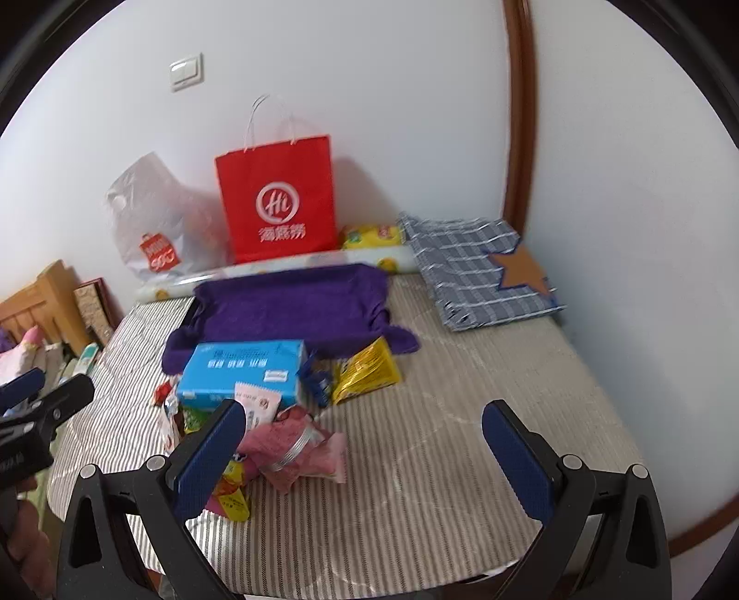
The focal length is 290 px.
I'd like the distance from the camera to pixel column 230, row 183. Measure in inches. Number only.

18.1

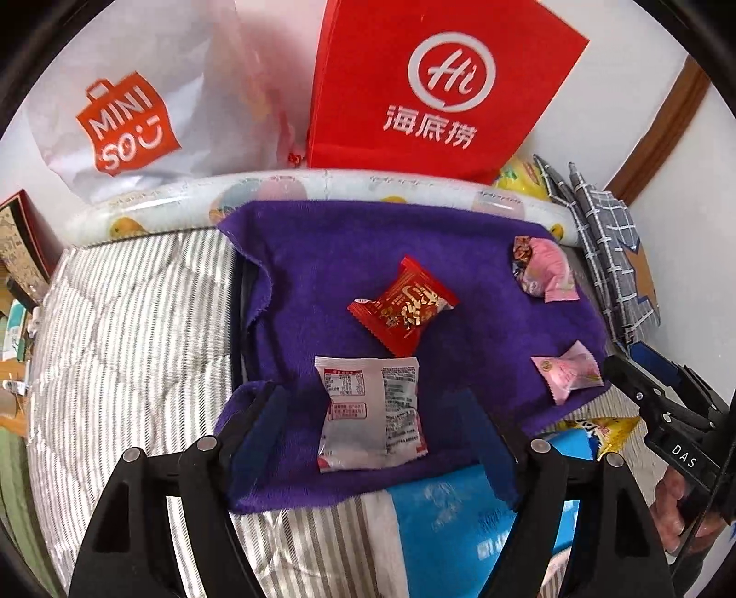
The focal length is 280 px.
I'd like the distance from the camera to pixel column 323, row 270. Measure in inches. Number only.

8.6

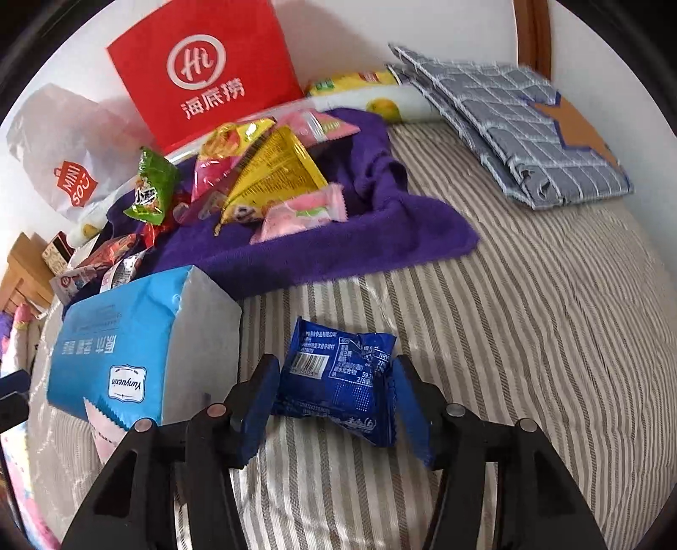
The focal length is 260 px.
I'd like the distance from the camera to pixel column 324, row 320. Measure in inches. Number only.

5.8

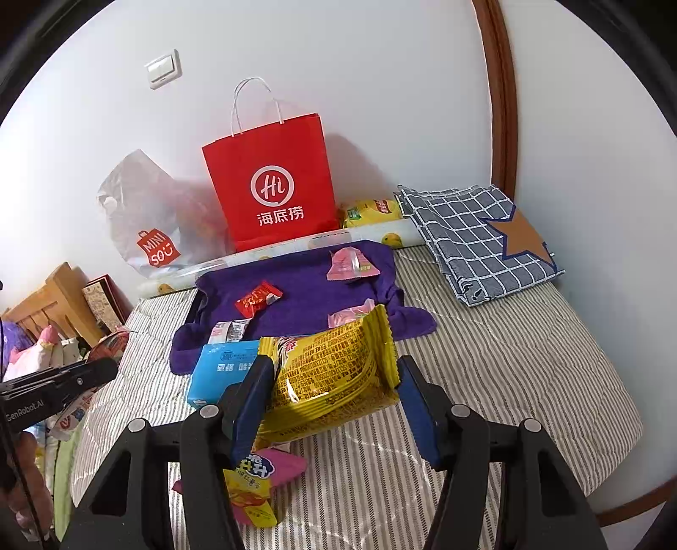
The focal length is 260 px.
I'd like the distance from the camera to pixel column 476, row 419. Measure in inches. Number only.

2.6

